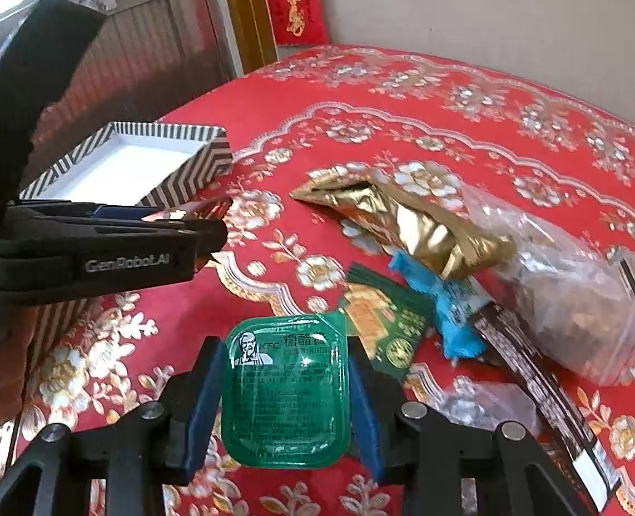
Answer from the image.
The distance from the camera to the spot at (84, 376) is 18 cm.
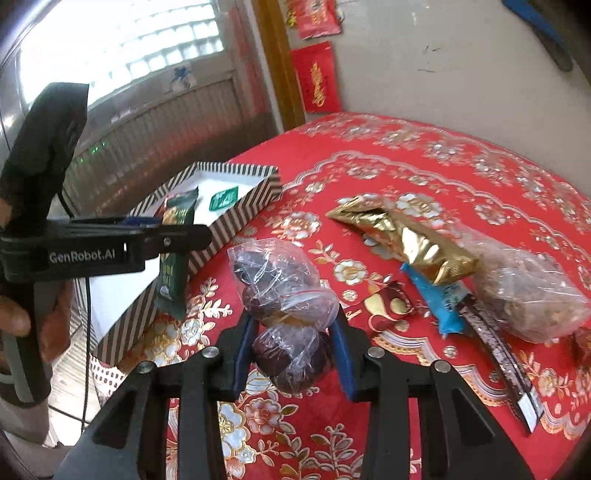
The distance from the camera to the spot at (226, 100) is 58 cm.
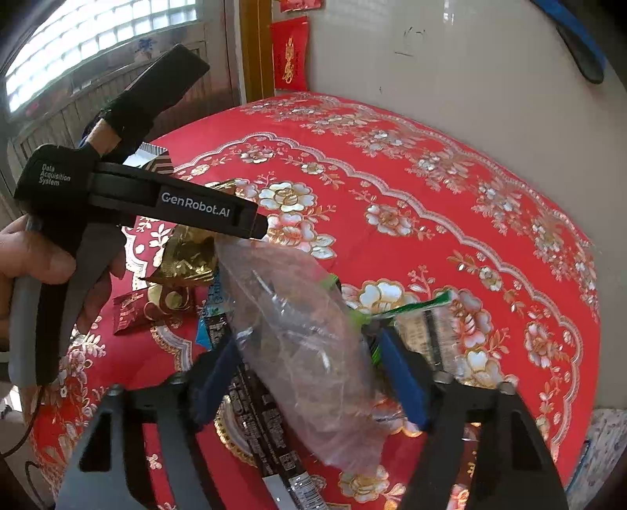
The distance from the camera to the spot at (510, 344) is 14 cm.
